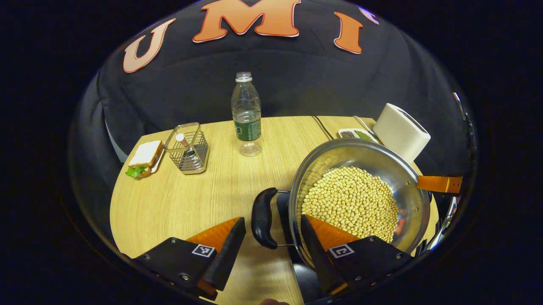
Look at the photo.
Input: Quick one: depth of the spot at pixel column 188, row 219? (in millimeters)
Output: 187 millimeters
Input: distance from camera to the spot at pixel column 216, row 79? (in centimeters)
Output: 35.2 centimeters
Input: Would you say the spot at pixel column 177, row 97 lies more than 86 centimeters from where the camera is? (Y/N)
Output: N
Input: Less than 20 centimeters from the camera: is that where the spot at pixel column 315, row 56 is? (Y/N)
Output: N
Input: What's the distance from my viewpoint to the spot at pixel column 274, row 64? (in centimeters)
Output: 34.1 centimeters
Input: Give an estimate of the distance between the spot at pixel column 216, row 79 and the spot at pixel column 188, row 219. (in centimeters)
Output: 44.7 centimeters
